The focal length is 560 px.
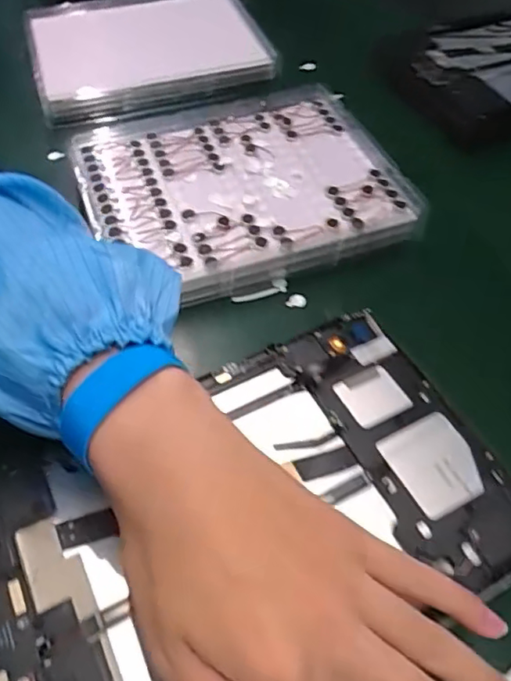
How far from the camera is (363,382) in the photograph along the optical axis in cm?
30.7

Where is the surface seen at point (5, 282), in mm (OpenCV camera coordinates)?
(-106, -25, 232)

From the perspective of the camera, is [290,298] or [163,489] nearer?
[163,489]

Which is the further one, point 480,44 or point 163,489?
point 480,44

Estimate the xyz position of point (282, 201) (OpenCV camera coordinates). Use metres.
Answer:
(0.018, -0.097, 0.393)

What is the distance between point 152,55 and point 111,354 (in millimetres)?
557

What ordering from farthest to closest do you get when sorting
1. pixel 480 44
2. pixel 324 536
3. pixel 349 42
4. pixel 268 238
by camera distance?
pixel 349 42 > pixel 480 44 > pixel 268 238 > pixel 324 536

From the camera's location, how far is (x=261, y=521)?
205 mm

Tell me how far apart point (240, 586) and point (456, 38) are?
0.536 meters

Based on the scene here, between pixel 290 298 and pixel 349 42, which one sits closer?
pixel 290 298

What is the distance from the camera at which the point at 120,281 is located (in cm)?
24.8

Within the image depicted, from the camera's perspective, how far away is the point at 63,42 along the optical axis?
68.8 cm

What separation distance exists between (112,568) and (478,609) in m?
0.152

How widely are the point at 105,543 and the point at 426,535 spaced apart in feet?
0.473

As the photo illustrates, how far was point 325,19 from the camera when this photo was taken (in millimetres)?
600

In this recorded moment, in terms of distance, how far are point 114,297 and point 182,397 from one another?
0.057 m

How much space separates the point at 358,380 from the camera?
0.307 m

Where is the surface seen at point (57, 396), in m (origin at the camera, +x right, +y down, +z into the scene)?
(-0.080, 0.022, 0.224)

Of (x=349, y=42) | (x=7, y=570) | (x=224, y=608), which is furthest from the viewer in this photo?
(x=349, y=42)

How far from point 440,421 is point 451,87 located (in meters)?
0.336

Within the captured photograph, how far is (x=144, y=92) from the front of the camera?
19.01 inches

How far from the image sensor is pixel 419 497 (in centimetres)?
26.8

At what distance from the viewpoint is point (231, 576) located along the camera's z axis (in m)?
0.194
